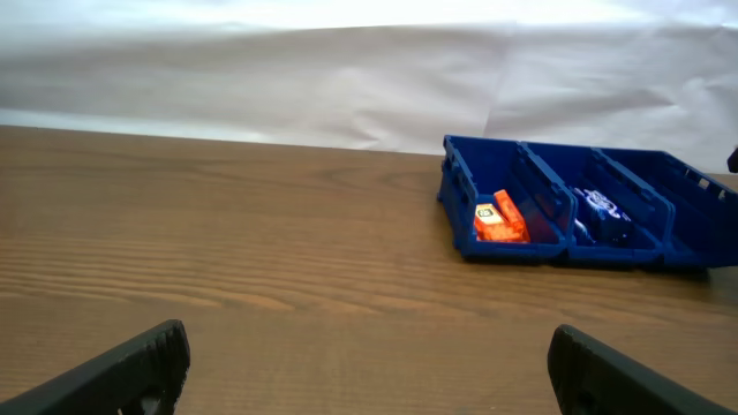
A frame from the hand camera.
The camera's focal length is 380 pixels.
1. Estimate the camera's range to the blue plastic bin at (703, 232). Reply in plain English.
Its depth is about 0.421 m.
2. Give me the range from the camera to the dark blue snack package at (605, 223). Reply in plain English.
It's roughly 0.398 m from the lens.
